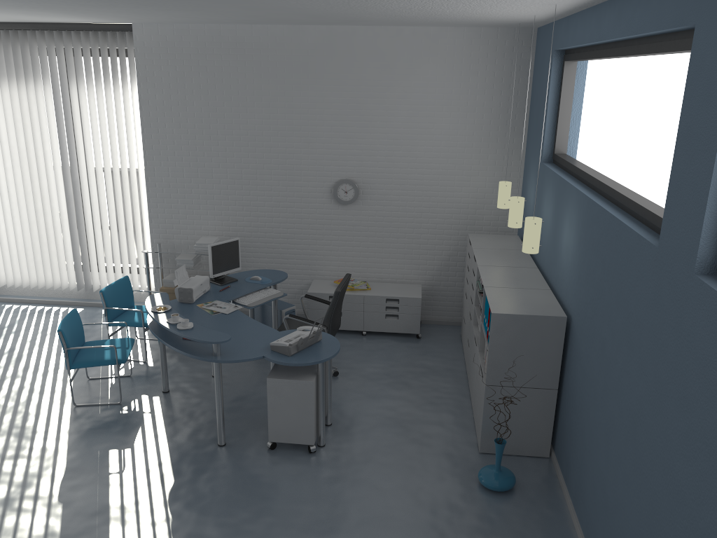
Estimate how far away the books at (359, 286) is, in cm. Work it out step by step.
Opposite edges: (346, 288), (370, 287)
Physical size ≈ 26.3 cm
Apparent size = √((370 - 346)² + (288 - 287)²) = 24 px
Focal length ≈ 620 px
Depth = focal length × physical size / apparent size = 620 × 26.3 / 24 = 679.4 cm
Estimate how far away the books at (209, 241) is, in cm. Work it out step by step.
Opposite edges: (197, 240), (221, 240)
Physical size ≈ 26.6 cm
Apparent size = 221 - 197 = 24 px
Depth = focal length × physical size / apparent size = 620 × 26.6 / 24 = 687.2 cm
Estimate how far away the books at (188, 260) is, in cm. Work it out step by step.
Opposite edges: (175, 259), (202, 259)
Physical size ≈ 29.9 cm
Apparent size = 202 - 175 = 27 px
Depth = focal length × physical size / apparent size = 620 × 29.9 / 27 = 686.6 cm
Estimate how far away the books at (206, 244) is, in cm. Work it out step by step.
Opposite edges: (194, 249), (219, 240)
Physical size ≈ 29.0 cm
Apparent size = √((219 - 194)² + (249 - 240)²) = 27 px
Depth = focal length × physical size / apparent size = 620 × 29.0 / 27 = 665.9 cm
